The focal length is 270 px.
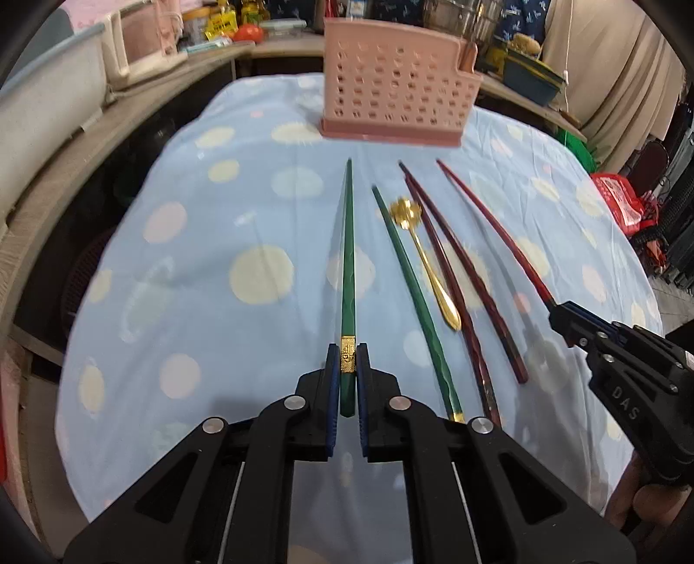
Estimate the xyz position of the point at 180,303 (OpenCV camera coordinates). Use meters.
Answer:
(-0.117, 0.015, 0.160)

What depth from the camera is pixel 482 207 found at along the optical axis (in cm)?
23.5

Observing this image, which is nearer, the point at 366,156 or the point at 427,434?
the point at 427,434

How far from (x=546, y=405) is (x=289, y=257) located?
0.226m

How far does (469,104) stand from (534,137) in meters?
0.230

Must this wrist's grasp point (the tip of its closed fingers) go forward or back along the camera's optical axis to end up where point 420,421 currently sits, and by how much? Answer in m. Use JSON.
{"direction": "back", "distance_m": 0.067}

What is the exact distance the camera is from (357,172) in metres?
0.248

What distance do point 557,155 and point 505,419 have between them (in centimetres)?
48.0

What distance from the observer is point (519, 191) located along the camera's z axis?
267mm

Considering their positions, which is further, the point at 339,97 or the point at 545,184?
the point at 545,184

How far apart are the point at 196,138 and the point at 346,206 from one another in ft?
0.782

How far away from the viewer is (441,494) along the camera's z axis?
0.126 feet

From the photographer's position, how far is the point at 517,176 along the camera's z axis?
0.285m

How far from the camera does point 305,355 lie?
153 mm

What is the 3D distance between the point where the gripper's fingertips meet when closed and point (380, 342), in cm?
3.8

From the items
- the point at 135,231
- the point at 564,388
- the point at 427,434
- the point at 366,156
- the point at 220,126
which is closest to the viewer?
the point at 427,434

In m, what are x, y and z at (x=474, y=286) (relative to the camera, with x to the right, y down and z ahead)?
(0.098, 0.004, 0.191)

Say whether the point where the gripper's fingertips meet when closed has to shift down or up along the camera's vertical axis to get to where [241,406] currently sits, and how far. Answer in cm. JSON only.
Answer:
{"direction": "down", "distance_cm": 3.6}

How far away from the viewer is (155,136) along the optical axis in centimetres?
40.5

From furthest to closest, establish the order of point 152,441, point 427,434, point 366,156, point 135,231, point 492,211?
point 366,156 > point 492,211 > point 135,231 > point 152,441 > point 427,434

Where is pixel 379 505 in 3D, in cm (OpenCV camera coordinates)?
(1.8, 12.4, 10.9)

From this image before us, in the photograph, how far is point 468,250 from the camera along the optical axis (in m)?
0.209

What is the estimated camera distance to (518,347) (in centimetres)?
16.6

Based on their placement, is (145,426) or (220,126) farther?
(220,126)

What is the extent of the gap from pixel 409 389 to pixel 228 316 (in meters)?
0.123

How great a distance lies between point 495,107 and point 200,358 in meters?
0.957

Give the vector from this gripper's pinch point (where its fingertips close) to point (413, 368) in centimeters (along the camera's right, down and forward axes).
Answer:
(4.1, 1.8, 2.4)
